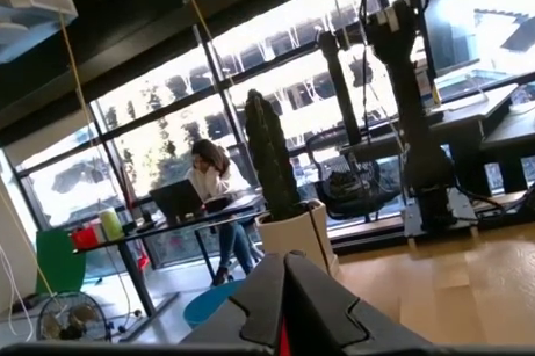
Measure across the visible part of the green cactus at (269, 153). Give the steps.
True size: about 6.6 cm
Edges: (252, 159), (287, 149)
Size in the image = sqrt((287 - 252)^2 + (159 - 149)^2) = 36 px
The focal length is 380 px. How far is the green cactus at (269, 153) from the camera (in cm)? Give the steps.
Depth = focal length * true size / size in the image = 380 * 6.6 / 36 = 69.7 cm
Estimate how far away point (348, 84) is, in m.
1.325
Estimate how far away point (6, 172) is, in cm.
422.5
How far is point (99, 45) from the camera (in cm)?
345.0
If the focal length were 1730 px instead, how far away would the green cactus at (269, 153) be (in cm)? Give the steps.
Depth = focal length * true size / size in the image = 1730 * 6.6 / 36 = 317.2 cm
